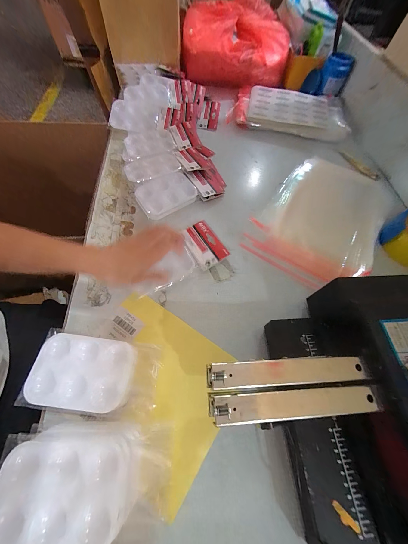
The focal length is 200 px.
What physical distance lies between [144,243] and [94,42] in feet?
2.683

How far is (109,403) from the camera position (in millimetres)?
257

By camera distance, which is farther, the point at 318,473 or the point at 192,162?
the point at 192,162

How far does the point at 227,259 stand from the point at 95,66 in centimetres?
87.1

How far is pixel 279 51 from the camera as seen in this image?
603 mm

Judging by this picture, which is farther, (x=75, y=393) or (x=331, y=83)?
(x=331, y=83)

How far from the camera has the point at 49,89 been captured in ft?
5.171

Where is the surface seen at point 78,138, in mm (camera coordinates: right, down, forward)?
(-379, -404, 614)

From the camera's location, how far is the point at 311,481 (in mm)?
231

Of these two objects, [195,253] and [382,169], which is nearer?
[195,253]

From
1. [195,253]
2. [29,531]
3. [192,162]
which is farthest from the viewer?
[192,162]

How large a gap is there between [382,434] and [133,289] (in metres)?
0.389

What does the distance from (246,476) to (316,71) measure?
1034 mm

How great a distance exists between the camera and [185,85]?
59.6 cm

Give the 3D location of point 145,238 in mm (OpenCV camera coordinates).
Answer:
(-88, -50, 306)

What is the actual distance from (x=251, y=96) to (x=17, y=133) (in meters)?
0.739

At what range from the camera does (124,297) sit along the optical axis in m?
0.365

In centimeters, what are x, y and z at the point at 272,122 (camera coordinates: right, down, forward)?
(19.6, -42.6, 57.8)

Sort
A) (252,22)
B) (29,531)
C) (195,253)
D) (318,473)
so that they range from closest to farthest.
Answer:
(29,531) < (318,473) < (195,253) < (252,22)

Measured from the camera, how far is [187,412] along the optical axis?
28.3 centimetres

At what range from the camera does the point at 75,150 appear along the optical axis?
641 millimetres

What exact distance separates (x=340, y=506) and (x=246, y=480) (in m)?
0.103

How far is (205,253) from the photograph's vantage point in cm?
40.1
